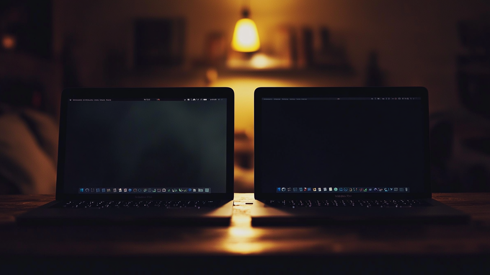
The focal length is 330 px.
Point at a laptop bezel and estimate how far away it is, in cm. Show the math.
Position in the image: (148, 94)
Opposite edges: (59, 140), (234, 131)
Size in the image = √((234 − 59)² + (140 − 131)²) = 175 px
Actual size ≈ 30.2 cm
Depth = focal length × actual size / size in the image = 330 × 30.2 / 175 = 56.9 cm
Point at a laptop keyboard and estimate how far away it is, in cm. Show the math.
Position in the image: (139, 205)
Opposite edges: (54, 206), (217, 203)
Size in the image = √((217 − 54)² + (206 − 203)²) = 163 px
Actual size ≈ 26.5 cm
Depth = focal length × actual size / size in the image = 330 × 26.5 / 163 = 53.7 cm
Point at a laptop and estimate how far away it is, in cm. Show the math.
Position in the image: (143, 156)
Opposite edges: (17, 218), (233, 143)
Size in the image = √((233 − 17)² + (218 − 143)²) = 229 px
Actual size ≈ 39.2 cm
Depth = focal length × actual size / size in the image = 330 × 39.2 / 229 = 56.5 cm
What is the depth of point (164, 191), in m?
0.568
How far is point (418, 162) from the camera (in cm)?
56.9
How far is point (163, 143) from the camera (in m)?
0.577
